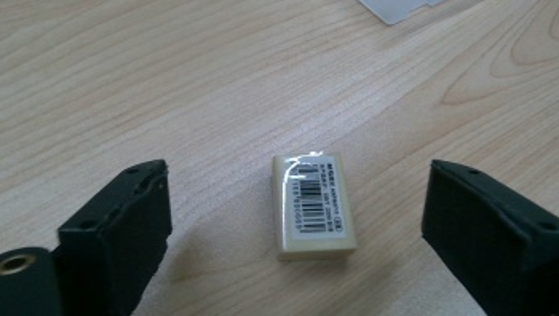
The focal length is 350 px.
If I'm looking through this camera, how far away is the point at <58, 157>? Roughly 12.1 centimeters from the viewpoint.
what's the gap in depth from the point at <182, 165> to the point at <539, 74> It's 3.5 centimeters farther away.
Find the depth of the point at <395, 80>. 15.0 centimeters or so.
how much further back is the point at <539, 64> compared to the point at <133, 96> 2.5 centimeters.
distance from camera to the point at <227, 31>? Roughly 15.8 centimeters.
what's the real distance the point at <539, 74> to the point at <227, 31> I get 14.0 centimeters.
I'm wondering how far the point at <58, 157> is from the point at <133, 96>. 3.6 centimeters
